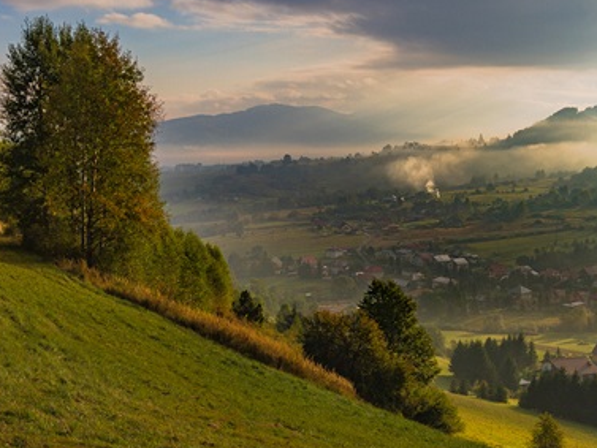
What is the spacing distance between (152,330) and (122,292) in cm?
700

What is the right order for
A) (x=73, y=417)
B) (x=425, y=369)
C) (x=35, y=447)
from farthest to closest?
(x=425, y=369) > (x=73, y=417) > (x=35, y=447)

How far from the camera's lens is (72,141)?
44.3 m

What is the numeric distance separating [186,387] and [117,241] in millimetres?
23651

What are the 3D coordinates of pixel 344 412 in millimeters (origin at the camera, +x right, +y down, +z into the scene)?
(2443, 9923, 32394)

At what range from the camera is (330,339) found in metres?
51.0

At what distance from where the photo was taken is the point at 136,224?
4672cm

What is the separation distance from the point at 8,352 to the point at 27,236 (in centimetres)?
2510

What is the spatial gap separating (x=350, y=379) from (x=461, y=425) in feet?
54.7

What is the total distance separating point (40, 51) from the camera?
47660mm

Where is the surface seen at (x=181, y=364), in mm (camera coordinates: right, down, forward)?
(-5686, 6855, 30200)

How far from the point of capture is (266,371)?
35145 millimetres

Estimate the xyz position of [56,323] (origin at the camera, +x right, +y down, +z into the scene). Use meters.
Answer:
(-11.14, 4.58, 28.72)

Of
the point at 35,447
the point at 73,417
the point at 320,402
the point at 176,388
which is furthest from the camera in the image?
the point at 320,402

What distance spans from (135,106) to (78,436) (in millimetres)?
31285

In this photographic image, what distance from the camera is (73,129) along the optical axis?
4412 cm

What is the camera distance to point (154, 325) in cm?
3535

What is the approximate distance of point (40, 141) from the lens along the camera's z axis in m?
47.0

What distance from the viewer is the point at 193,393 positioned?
87.1ft

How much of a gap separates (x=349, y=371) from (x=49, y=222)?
85.1 ft

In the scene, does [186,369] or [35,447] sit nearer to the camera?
[35,447]

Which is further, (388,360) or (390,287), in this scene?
(390,287)

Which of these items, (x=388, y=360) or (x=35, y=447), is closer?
(x=35, y=447)
